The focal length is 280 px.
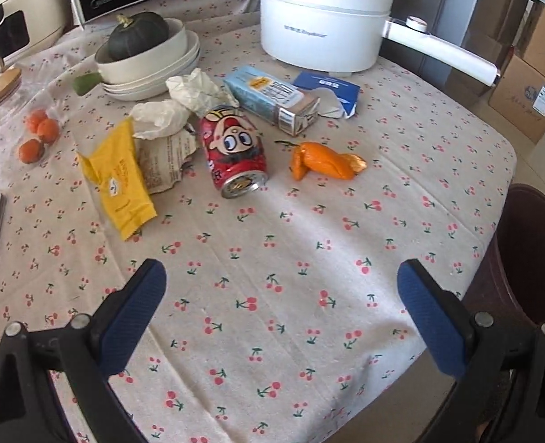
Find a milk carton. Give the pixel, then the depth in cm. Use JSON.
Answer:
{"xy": [270, 98], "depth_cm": 29.2}

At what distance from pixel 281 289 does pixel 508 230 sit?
0.471m

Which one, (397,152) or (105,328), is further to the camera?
(397,152)

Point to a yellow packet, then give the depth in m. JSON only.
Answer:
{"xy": [122, 181], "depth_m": 0.253}

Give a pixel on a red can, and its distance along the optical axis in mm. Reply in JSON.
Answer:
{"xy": [234, 154], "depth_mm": 239}

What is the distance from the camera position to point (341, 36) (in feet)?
1.053

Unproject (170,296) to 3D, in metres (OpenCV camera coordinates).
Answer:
(-0.088, 0.066, 0.222)

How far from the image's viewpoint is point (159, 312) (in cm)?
21.3

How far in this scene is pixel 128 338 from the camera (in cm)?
7.7

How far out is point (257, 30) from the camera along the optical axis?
0.456 metres

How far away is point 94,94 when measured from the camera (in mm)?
350

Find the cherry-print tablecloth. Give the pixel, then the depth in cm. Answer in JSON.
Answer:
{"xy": [293, 261], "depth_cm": 24.2}

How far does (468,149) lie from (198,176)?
1.191 feet

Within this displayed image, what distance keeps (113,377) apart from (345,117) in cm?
38.6

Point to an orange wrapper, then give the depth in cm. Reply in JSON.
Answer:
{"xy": [324, 163], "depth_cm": 25.7}

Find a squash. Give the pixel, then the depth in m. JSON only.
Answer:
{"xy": [140, 37], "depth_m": 0.289}

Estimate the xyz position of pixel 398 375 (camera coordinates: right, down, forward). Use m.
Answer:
(0.116, 0.149, 0.212)

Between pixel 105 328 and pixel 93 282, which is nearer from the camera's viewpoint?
pixel 105 328

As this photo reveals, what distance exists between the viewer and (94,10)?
0.263m

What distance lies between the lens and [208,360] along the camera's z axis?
0.196 meters

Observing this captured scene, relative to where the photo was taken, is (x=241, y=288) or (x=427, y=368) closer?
(x=241, y=288)

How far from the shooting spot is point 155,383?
181 mm

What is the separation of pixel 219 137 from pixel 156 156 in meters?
0.080
